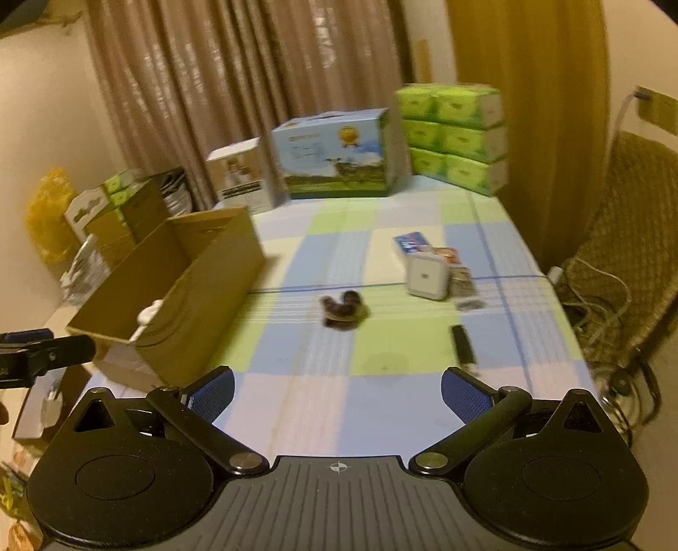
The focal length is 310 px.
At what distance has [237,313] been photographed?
0.531 meters

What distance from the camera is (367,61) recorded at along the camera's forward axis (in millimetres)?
1262

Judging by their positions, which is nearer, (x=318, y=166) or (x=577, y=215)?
(x=318, y=166)

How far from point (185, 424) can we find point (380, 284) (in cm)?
46.5

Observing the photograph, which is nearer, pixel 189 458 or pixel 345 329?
pixel 189 458

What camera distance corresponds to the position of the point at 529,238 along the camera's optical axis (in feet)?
2.934

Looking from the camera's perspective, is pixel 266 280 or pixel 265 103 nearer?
pixel 266 280

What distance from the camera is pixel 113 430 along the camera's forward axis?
0.057 m

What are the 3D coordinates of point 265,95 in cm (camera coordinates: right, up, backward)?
(-36.5, 101.4, -136.5)

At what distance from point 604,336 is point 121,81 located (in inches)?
103.60

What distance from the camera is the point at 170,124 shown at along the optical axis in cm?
146.0

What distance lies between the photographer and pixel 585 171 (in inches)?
28.12

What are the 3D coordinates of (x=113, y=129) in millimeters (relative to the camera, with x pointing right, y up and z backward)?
(-1449, 1068, -1475)

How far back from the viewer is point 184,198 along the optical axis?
5.271ft

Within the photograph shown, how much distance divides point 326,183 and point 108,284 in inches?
22.03

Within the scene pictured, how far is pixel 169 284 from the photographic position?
622 millimetres

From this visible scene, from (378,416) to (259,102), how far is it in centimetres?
159.2
